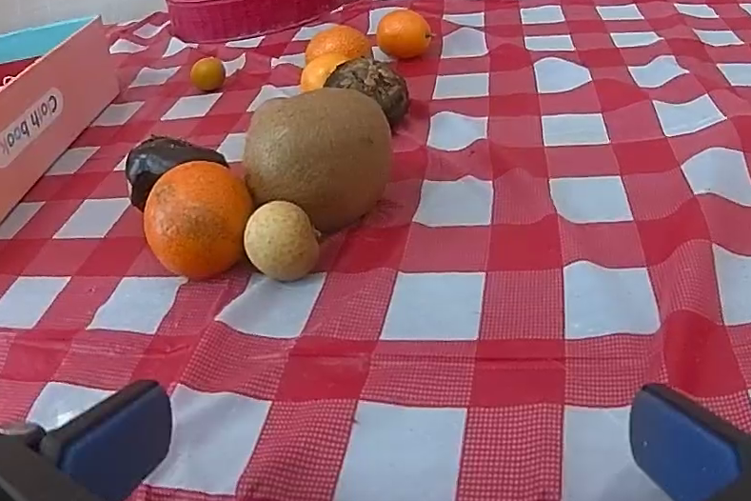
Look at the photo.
How far away from the viewer does the kiwi at (317,152) sit?
Around 10 inches.
Determine the physical width of the small pale longan at (280,238).
Around 1 inch.
What's the distance from my viewpoint to the small pale longan at (280,238)?
Around 9 inches.
